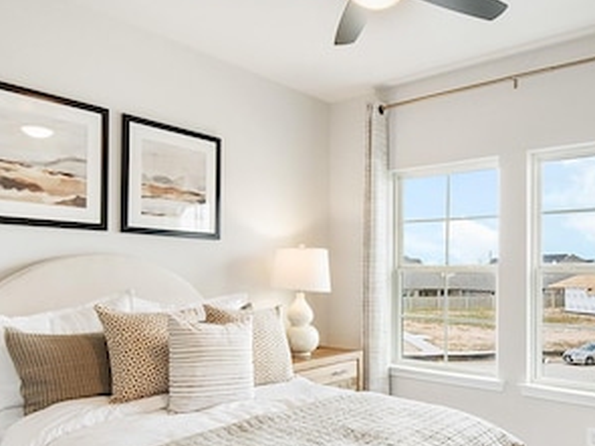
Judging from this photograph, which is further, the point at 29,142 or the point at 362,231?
the point at 362,231

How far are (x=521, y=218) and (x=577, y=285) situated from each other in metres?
0.54

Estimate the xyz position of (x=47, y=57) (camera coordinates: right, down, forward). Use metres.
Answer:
(-1.22, -0.80, 2.87)

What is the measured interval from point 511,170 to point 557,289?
81cm

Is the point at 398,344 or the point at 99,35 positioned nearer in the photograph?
the point at 99,35

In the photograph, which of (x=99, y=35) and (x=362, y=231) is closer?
(x=99, y=35)

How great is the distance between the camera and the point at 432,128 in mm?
3724

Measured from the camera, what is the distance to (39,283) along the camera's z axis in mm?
2622

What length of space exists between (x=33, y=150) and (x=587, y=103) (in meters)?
3.01

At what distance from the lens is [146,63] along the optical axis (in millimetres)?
3254

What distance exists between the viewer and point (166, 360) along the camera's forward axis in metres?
2.32

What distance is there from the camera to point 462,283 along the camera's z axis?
360cm

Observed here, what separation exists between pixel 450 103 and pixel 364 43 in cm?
79

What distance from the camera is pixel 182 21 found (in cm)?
311

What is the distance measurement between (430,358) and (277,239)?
1.44 m

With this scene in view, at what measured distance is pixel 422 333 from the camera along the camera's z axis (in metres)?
3.81

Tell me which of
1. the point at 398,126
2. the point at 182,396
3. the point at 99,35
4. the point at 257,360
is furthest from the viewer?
the point at 398,126

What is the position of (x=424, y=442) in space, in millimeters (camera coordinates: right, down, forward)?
(441, 757, 1685)

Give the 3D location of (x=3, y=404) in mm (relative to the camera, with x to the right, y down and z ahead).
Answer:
(-1184, 756, 2207)

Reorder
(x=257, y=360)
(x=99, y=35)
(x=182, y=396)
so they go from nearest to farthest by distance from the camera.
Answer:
(x=182, y=396) < (x=257, y=360) < (x=99, y=35)

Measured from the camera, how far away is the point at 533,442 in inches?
119

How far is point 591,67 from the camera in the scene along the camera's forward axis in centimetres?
298

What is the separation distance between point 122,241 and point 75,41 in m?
1.06
